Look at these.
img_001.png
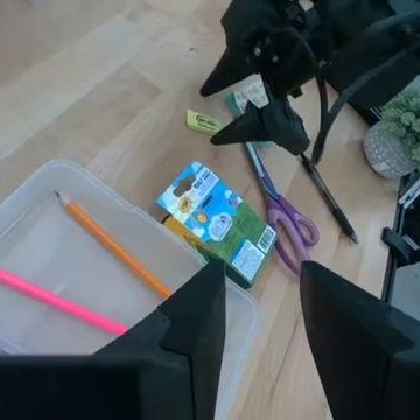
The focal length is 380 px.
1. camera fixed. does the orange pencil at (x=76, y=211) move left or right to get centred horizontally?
right
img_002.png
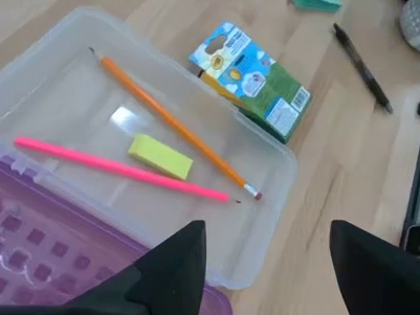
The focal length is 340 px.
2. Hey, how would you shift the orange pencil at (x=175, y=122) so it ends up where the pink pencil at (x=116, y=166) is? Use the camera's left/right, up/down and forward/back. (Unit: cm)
left by 3.7, down by 4.0, back by 3.6
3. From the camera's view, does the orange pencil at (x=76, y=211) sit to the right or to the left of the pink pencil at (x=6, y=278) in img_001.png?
right
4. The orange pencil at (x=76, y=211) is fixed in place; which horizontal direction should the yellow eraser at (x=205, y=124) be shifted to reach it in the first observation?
left
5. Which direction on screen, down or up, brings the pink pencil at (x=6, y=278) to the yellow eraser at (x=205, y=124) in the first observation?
up
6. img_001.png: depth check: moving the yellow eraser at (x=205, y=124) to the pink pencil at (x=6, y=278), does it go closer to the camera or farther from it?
closer
